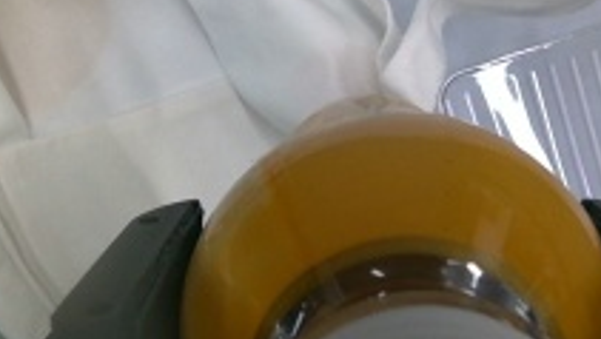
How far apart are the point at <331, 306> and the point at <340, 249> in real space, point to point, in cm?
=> 0.7 centimeters.
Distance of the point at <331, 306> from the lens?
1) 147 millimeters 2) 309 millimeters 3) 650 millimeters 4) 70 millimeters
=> 4
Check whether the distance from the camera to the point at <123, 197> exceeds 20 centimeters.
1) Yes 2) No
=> 1
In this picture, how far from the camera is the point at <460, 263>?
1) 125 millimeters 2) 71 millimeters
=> 2
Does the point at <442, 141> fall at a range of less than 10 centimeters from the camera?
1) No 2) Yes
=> 2
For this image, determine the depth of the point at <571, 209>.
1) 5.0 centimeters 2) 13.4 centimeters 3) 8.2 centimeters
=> 3
